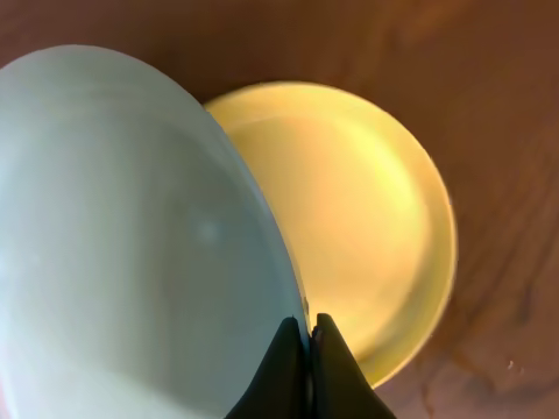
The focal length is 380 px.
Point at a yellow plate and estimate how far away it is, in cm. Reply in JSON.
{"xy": [342, 169], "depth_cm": 24.1}
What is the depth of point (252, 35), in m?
0.274
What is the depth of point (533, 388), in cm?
21.6
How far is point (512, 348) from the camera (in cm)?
22.1
